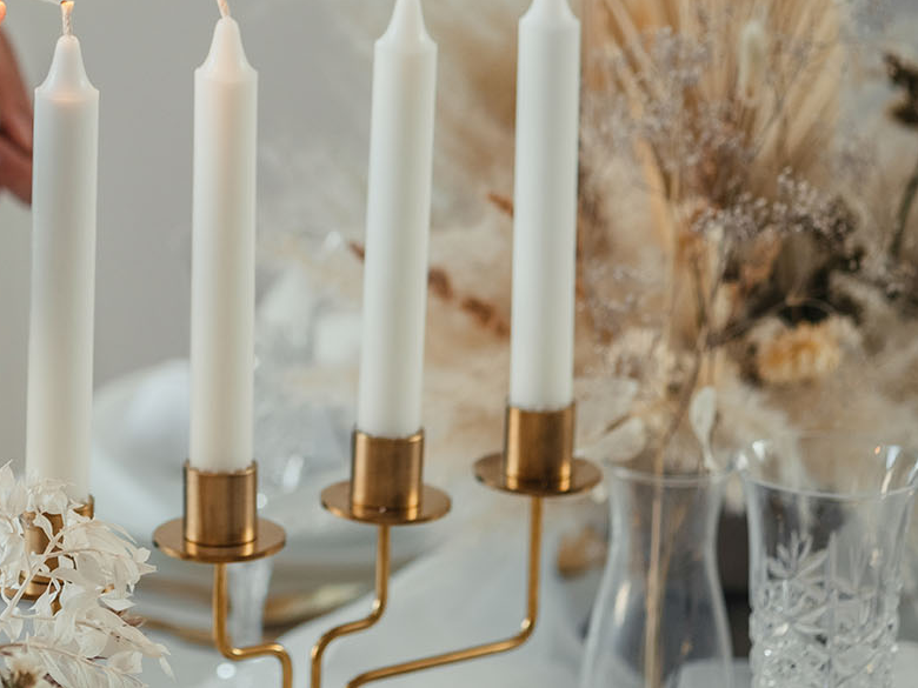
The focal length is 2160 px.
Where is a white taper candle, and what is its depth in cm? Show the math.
Location: (64, 272)
Edges: (67, 8), (67, 491)
Size in the image = 491 - 8 = 483 px
Actual size ≈ 16.3 cm
Depth = focal length × actual size / size in the image = 2160 × 16.3 / 483 = 72.9 cm
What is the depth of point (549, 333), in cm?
85.8
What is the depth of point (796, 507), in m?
0.806
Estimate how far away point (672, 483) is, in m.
0.890
